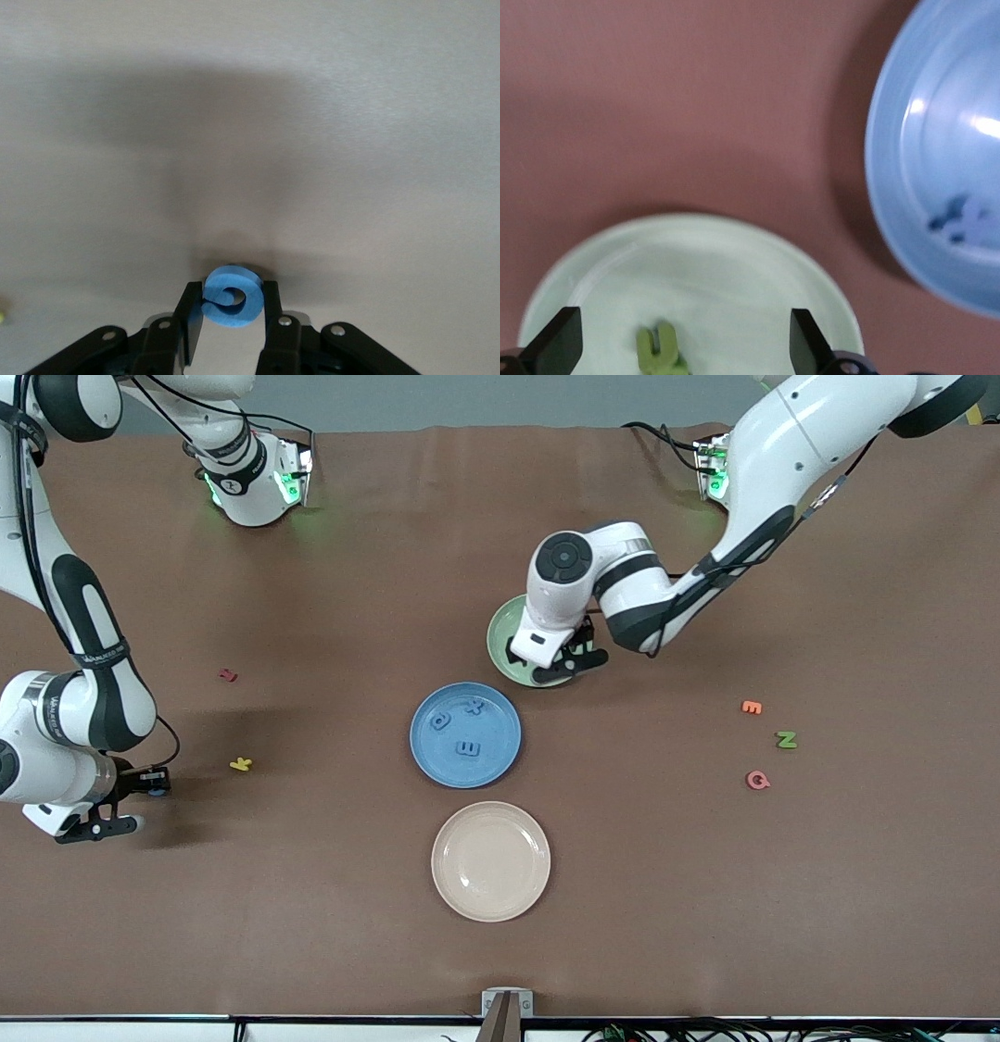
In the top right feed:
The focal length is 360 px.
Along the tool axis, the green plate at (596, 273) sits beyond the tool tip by 1.9 in.
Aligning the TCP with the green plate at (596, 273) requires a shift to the left.
